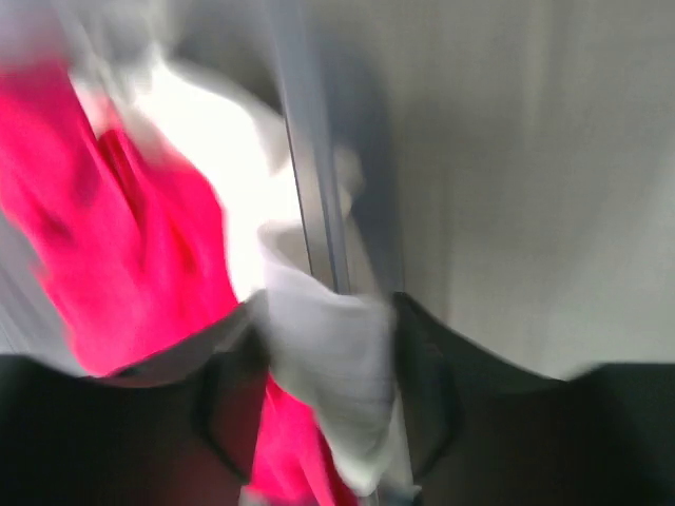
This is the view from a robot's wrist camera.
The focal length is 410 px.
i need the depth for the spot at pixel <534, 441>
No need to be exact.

About 0.05 metres

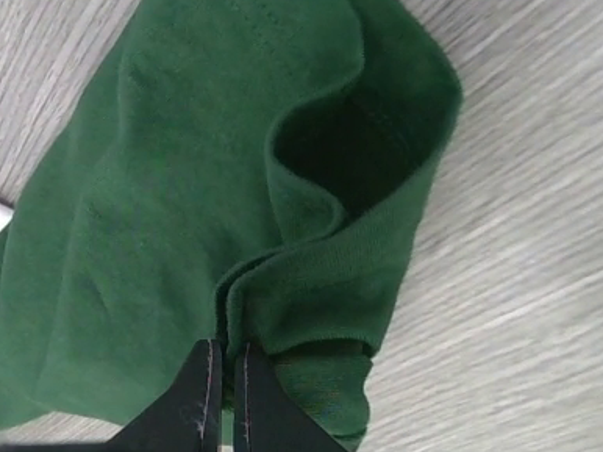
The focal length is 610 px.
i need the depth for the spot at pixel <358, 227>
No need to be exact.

About 0.15 metres

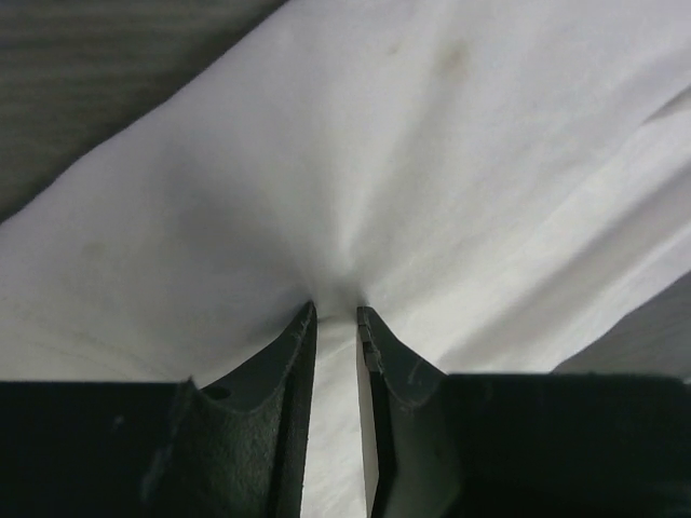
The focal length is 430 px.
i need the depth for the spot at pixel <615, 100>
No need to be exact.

About 0.14 metres

